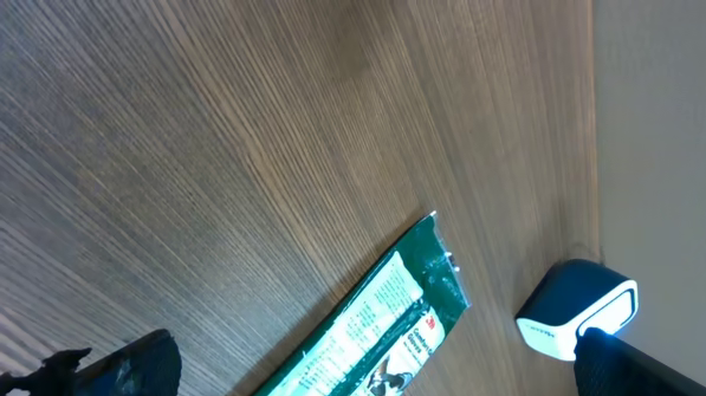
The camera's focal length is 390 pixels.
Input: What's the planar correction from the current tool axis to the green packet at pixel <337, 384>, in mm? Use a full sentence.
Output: To center the green packet at pixel <337, 384> on the tool axis, the gripper moves 31 millimeters to the left and 167 millimeters down.
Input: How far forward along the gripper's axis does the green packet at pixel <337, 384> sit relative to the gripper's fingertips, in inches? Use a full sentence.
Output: Only counting the approach direction, the green packet at pixel <337, 384> is forward of the fingertip plane by 5.0 inches.
